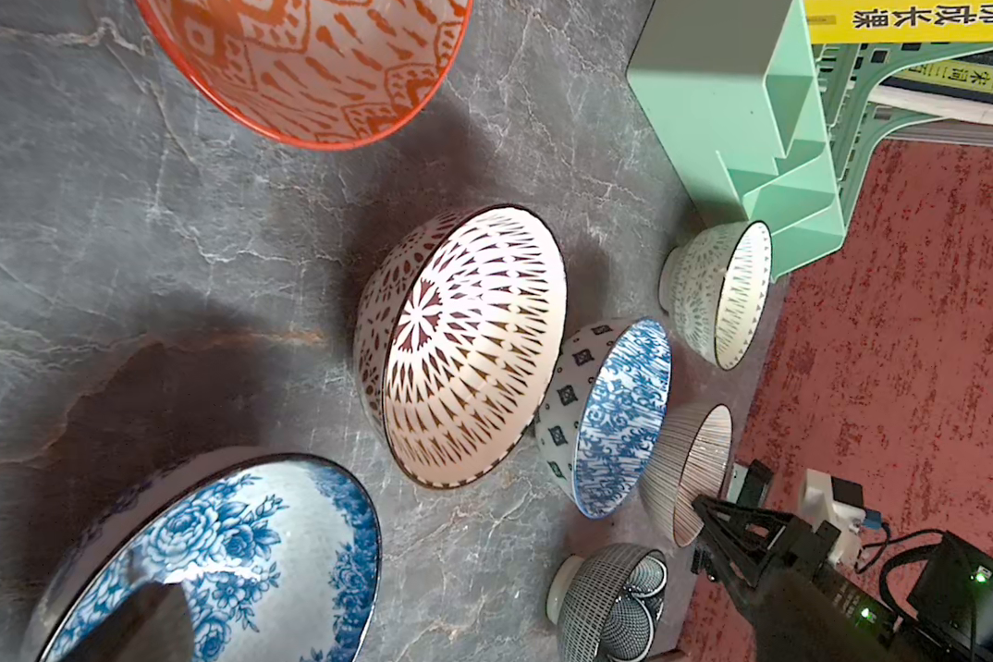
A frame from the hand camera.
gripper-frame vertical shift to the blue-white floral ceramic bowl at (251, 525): Down by 11 cm
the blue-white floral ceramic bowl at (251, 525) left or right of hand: Left
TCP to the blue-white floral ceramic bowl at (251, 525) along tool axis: 11 cm
